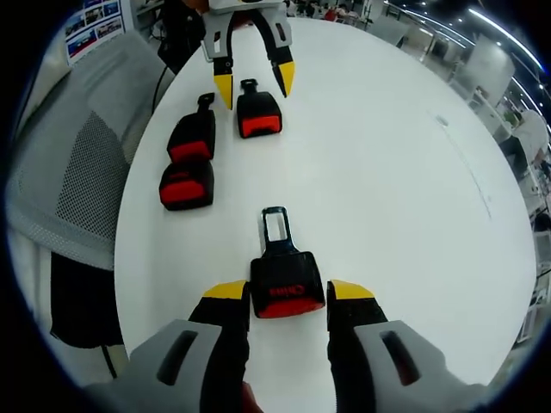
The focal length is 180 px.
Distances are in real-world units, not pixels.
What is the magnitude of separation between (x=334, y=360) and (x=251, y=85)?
1.052 ft

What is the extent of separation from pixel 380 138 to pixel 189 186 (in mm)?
252

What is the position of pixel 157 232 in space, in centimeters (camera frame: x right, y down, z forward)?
(-12.2, 2.5, 15.1)

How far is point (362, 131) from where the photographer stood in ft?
0.754

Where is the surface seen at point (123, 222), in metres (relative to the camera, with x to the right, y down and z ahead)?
(-0.180, 0.018, 0.152)

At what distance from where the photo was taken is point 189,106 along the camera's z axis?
242 mm

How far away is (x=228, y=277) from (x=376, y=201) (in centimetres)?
16.4

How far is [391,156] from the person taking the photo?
0.212 meters

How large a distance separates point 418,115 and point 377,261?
341 millimetres

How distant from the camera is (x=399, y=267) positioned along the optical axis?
146 millimetres

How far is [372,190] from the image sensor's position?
18.4 cm

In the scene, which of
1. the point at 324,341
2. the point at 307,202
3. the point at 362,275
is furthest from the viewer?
the point at 307,202

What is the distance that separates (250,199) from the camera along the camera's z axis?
0.172m

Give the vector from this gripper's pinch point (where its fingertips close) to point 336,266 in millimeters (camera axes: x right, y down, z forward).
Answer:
(44, -11, 21)

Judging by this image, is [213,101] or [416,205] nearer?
[416,205]

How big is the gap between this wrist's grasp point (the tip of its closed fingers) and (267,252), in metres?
0.032

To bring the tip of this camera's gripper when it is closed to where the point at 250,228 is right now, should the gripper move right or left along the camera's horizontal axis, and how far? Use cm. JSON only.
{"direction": "left", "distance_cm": 3.0}

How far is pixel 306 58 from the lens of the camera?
1.061 ft

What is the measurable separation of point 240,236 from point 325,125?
0.601ft

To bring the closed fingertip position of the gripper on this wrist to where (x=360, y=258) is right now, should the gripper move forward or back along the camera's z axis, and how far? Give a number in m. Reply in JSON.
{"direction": "forward", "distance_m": 0.025}

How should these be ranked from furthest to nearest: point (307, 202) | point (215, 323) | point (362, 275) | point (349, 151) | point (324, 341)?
point (349, 151), point (307, 202), point (362, 275), point (324, 341), point (215, 323)

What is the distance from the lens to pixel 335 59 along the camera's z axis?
0.330 m

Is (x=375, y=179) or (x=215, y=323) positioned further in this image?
(x=375, y=179)

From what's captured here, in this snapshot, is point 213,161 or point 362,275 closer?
point 362,275

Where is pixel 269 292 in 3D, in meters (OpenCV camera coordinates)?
(-0.007, 0.056, 0.109)

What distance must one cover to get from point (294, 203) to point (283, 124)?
0.118 meters

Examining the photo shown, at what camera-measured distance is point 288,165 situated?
19.2 centimetres
